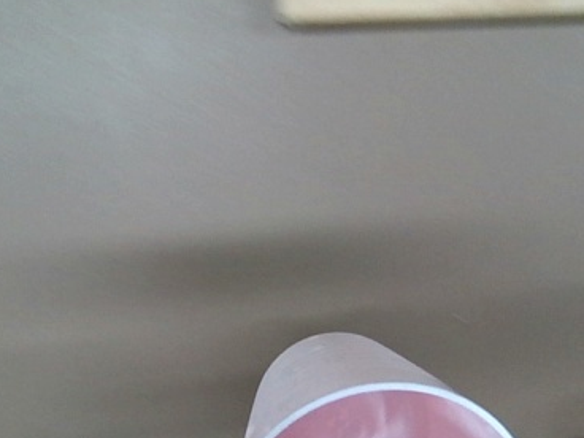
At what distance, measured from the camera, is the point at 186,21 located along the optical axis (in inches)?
11.77

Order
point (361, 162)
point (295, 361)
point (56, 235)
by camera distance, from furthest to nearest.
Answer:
point (361, 162) > point (56, 235) > point (295, 361)

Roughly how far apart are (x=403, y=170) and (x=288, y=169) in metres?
0.06

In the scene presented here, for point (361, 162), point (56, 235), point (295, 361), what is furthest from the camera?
point (361, 162)

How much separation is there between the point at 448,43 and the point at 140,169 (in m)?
0.17

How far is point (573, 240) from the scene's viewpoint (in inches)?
13.56

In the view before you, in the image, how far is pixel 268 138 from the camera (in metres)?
0.31

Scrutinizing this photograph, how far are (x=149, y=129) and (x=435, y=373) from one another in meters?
0.20

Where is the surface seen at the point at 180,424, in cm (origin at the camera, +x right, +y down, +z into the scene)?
(-6.0, 11.1, 32.1)

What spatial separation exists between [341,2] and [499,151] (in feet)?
0.37

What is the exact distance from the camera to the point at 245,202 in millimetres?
313

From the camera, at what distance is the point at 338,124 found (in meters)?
0.32

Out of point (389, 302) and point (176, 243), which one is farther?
point (389, 302)

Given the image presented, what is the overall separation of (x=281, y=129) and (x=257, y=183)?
0.03 metres

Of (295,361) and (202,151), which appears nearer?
(295,361)

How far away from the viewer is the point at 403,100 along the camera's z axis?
0.32m

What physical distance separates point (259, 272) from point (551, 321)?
0.17m

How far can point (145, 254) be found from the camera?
12.12 inches

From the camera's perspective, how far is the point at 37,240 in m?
0.30

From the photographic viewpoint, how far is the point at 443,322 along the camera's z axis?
338 millimetres

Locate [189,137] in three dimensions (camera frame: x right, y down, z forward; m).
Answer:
(-0.050, -0.039, 0.305)

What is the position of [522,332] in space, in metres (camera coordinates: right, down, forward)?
(0.130, 0.064, 0.346)

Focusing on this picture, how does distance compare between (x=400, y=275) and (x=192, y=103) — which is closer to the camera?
(x=192, y=103)
